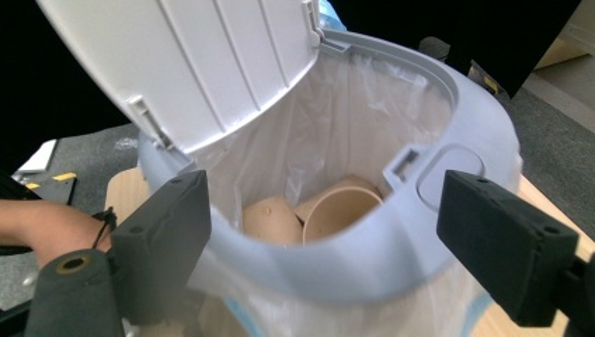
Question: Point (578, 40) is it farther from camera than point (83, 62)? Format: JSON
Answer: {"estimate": true}

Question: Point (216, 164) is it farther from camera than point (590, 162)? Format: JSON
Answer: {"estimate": false}

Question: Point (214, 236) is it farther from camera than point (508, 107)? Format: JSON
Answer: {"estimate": false}

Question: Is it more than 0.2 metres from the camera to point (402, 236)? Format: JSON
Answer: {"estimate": false}

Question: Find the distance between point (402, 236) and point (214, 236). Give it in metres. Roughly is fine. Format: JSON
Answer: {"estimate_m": 0.08}

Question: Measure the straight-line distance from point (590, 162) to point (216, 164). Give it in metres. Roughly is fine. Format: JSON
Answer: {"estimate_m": 1.56}

